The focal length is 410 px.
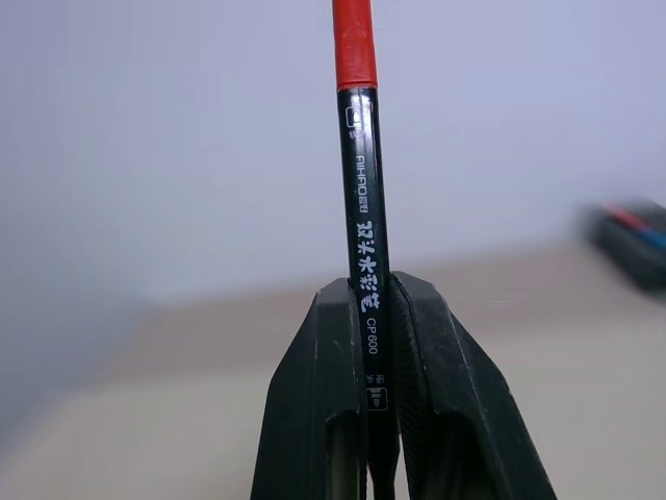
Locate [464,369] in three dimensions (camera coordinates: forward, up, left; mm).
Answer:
(65, -19, -21)

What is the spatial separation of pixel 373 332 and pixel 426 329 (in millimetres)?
19

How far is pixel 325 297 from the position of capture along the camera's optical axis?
0.280 feet

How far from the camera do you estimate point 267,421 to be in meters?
0.06

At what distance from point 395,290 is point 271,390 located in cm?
3.4

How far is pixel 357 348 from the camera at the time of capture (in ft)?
0.23

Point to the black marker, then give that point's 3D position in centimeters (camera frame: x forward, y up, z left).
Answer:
[363,239], at (9.2, 0.3, -0.7)

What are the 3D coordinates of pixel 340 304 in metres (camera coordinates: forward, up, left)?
(0.081, -0.010, -0.001)

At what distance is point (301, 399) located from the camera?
0.06 metres

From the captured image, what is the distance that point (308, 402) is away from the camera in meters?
0.06

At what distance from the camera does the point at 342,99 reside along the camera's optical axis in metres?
0.10

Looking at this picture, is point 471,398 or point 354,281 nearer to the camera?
point 471,398

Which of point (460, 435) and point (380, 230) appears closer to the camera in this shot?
point (460, 435)

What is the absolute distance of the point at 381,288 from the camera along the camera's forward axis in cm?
8.9

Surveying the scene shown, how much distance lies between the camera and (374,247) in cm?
9.1

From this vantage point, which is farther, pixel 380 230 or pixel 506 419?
pixel 380 230
